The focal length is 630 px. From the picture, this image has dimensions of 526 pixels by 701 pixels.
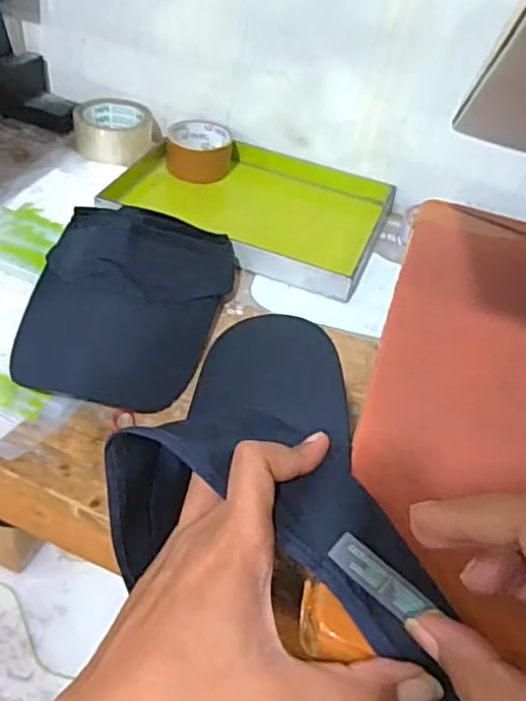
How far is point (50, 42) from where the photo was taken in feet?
2.693

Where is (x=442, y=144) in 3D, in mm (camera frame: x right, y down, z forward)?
(198, -228, 706)

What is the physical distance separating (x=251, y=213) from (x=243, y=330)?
0.347m

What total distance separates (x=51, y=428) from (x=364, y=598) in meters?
0.307

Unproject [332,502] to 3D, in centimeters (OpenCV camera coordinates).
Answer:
(3.4, 7.4, 31.3)

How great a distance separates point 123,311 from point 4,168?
382 millimetres

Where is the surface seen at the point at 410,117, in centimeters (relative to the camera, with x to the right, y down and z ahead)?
(16.0, -25.4, 68.9)

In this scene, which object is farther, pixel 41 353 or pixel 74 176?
pixel 74 176

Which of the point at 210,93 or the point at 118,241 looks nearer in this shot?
the point at 118,241

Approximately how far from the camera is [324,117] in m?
0.769

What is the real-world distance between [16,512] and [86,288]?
0.199 metres

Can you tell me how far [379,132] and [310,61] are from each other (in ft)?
0.387

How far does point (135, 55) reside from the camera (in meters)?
0.793

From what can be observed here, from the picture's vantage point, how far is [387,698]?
0.820 ft

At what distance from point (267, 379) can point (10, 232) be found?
39.7cm

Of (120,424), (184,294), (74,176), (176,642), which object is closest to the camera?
(176,642)

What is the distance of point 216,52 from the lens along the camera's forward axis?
0.749 m

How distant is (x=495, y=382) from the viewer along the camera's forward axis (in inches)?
15.00

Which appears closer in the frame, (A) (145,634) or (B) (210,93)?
(A) (145,634)

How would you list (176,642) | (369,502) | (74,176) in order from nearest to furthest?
(176,642), (369,502), (74,176)

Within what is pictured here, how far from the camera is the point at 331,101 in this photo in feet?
2.468

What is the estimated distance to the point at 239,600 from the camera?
282 mm

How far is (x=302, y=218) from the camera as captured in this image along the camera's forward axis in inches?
30.53
